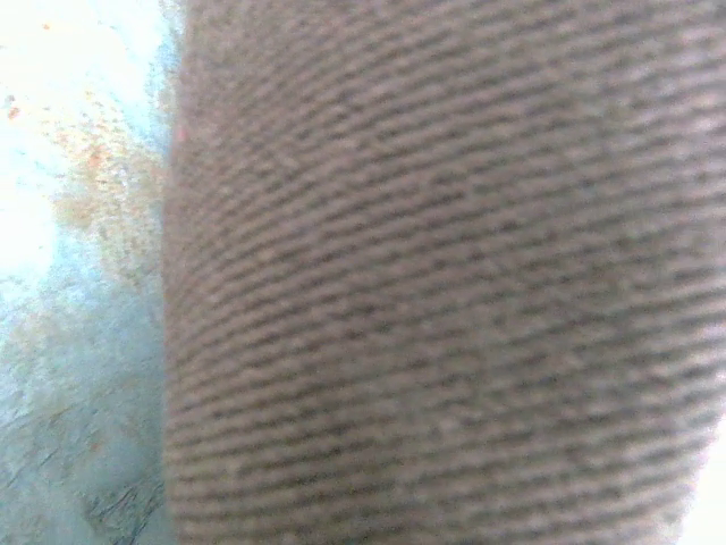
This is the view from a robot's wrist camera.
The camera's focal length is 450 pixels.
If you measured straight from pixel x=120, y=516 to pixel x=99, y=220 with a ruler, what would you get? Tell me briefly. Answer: roughly 4.7 centimetres
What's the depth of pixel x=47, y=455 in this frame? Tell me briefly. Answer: It's roughly 6.0 centimetres from the lens.
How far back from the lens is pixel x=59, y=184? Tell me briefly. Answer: Looks like 5.9 centimetres.
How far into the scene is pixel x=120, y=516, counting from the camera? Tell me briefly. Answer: Looks like 7.0 centimetres.
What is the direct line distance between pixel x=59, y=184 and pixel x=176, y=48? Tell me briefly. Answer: It comes to 2.9 centimetres.
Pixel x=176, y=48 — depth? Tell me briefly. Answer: Maybe 7.1 centimetres.
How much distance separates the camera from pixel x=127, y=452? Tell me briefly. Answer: 7.1 centimetres, roughly.
